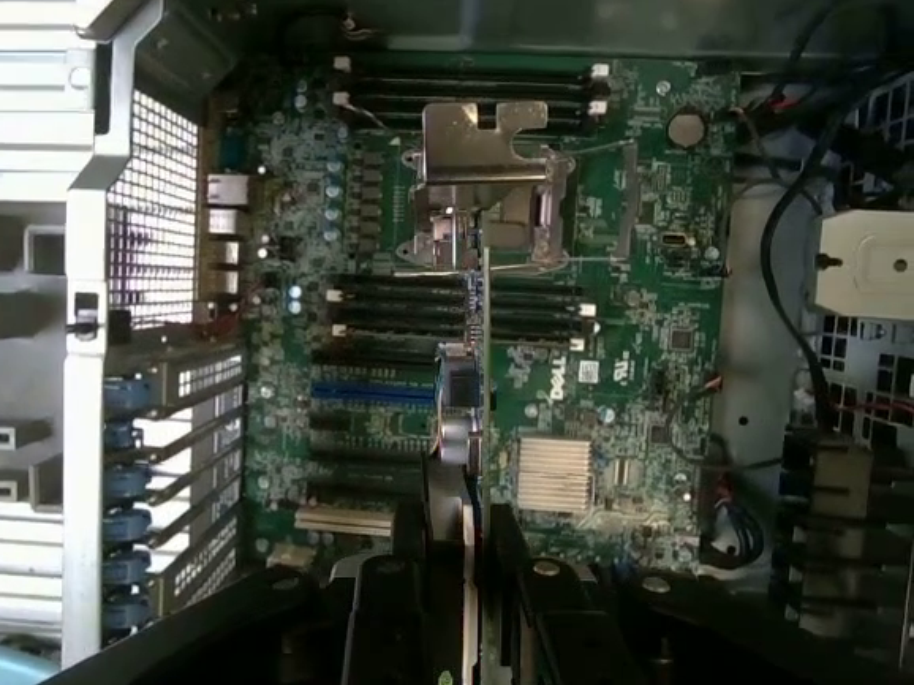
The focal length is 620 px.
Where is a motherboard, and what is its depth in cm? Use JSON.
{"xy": [511, 348], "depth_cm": 37.6}
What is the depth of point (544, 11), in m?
0.315
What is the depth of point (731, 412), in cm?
37.9
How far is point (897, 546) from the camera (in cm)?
28.7
